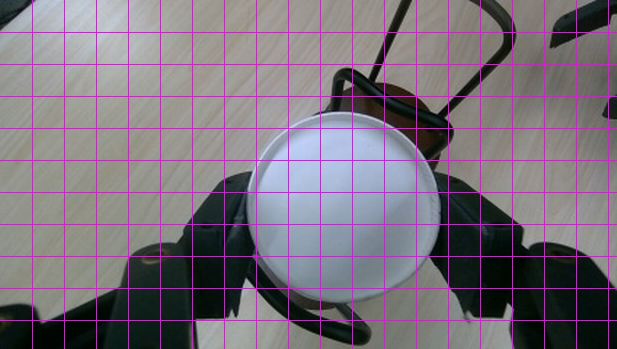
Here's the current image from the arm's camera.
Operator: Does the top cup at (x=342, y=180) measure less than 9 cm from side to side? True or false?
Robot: true
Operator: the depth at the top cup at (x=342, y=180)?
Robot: ~8.4 cm
